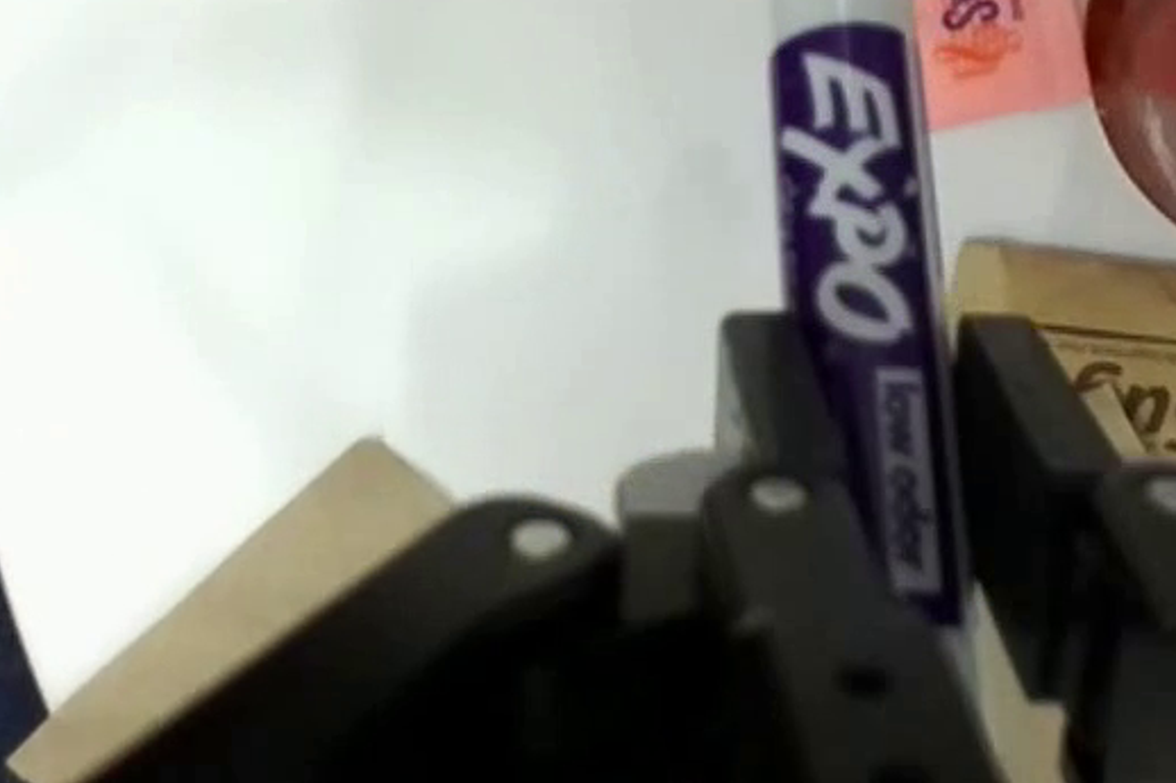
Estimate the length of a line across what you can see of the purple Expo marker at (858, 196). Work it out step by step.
True size ≈ 1.5 cm
Endpoints: (776, 203), (930, 190)
Apparent size = √((930 - 776)² + (203 - 190)²) = 155 px
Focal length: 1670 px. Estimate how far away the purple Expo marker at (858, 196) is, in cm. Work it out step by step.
Distance from the camera = focal length · true size / apparent size = 1670 · 1.5 / 155 = 16.2 cm
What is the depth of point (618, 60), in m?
0.31
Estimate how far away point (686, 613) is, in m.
0.12
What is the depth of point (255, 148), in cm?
31.8
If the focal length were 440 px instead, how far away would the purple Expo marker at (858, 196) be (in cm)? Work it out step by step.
Distance from the camera = focal length · true size / apparent size = 440 · 1.5 / 155 = 4.3 cm
